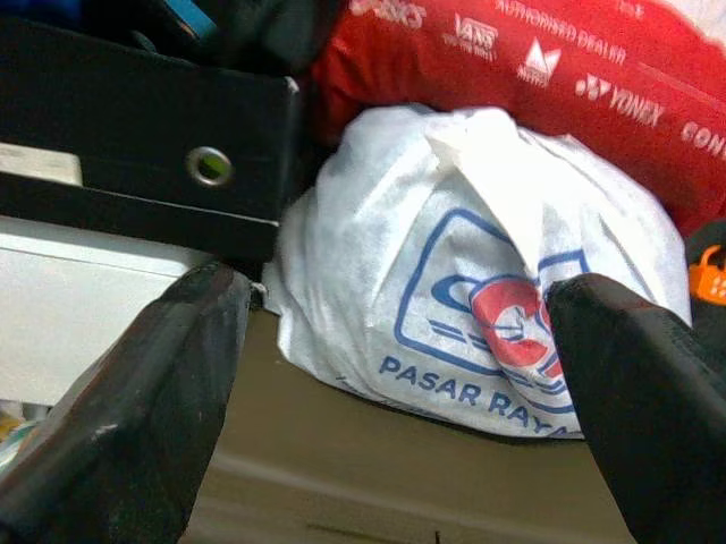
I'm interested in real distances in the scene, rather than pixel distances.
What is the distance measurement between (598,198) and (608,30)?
0.138m

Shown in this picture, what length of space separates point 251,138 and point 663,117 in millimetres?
311

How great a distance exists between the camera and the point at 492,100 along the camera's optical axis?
370mm

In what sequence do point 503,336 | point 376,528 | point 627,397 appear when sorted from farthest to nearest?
1. point 503,336
2. point 376,528
3. point 627,397

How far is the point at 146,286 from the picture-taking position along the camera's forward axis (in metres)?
0.347

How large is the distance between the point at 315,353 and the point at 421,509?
0.127 m

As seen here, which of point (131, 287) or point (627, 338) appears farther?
point (131, 287)

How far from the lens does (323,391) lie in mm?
318

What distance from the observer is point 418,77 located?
37.8 centimetres

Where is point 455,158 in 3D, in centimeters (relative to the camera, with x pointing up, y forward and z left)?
(7.3, 31.0, -6.1)

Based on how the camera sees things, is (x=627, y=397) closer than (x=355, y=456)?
Yes

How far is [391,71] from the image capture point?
1.237ft

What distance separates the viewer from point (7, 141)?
0.949ft

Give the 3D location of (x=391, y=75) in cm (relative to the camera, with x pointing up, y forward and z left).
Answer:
(15.9, 38.0, -2.2)

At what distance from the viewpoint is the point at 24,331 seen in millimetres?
367

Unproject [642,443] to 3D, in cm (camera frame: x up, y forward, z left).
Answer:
(-2.7, 6.8, -4.1)

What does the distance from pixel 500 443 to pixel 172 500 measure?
0.970ft

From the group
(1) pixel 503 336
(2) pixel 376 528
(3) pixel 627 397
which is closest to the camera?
(3) pixel 627 397

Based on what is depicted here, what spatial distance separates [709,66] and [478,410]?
33.2 centimetres

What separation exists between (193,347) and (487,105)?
0.360m

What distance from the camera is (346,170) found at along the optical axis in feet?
1.171

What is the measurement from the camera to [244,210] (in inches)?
12.31

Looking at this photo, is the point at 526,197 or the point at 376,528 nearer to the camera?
the point at 376,528
